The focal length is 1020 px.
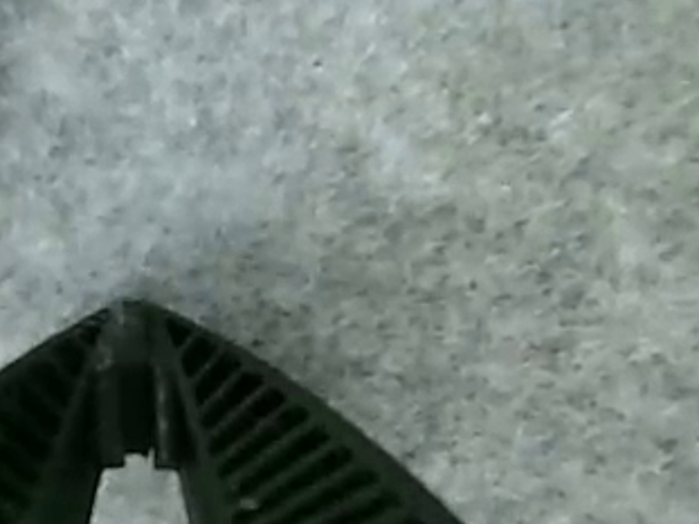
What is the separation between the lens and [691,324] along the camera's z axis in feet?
0.406

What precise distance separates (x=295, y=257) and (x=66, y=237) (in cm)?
2.5

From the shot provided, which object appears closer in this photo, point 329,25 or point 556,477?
point 329,25

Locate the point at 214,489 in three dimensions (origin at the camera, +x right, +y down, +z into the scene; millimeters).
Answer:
(-12, 21, 95)

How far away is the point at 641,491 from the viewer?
133 mm

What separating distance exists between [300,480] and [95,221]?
3.4 cm

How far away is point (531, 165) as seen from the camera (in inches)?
4.42

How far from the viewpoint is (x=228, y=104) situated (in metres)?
0.102

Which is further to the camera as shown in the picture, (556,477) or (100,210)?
(556,477)

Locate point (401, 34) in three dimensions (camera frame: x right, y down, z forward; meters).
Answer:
(0.005, -0.023, 0.103)

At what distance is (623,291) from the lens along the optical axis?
12.1 cm

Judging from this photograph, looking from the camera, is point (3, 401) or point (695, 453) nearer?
point (3, 401)

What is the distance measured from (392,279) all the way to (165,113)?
0.103 feet

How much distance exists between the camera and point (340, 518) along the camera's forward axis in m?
0.094

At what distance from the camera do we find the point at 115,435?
107mm

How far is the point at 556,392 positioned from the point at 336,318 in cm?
2.8

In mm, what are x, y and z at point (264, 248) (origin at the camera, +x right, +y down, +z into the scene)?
(-9, -1, 110)

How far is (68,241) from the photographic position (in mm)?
106

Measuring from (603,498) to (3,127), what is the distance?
0.084 meters

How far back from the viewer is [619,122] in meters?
0.112

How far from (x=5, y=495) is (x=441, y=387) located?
5.2 cm
